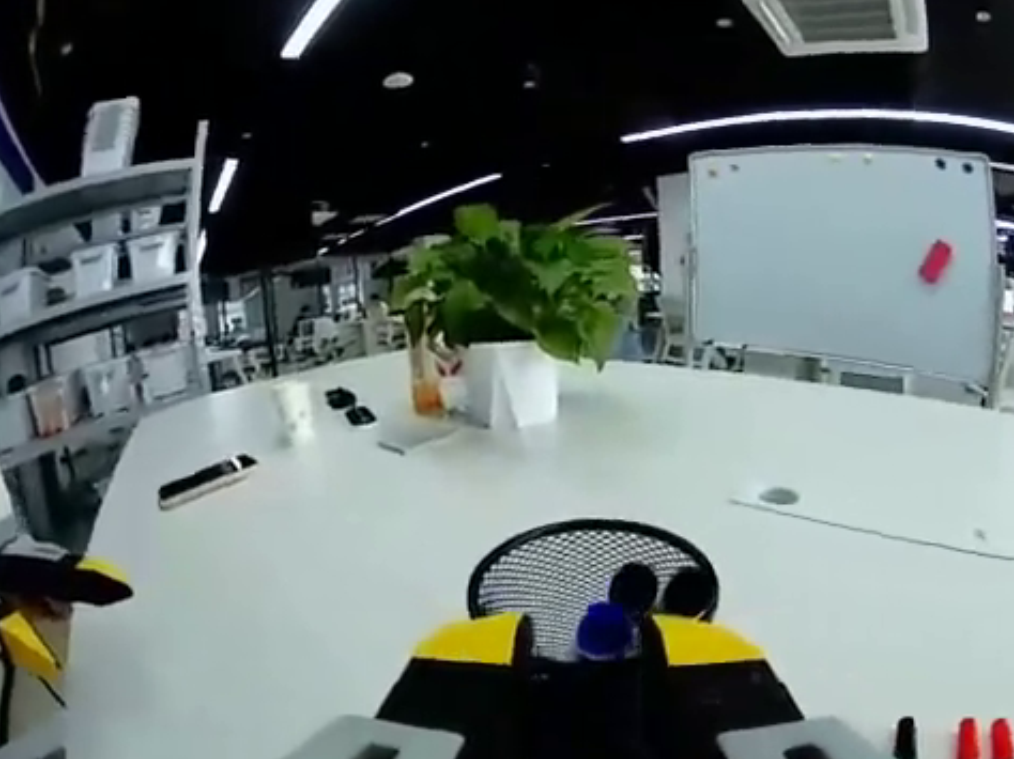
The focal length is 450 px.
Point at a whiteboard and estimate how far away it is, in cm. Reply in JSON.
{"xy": [809, 236], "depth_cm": 100.8}
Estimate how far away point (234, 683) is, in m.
0.184
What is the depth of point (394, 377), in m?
1.185
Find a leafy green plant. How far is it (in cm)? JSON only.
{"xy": [501, 279], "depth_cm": 55.5}
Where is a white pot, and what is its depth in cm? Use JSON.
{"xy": [510, 375], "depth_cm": 62.4}
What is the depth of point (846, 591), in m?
0.256
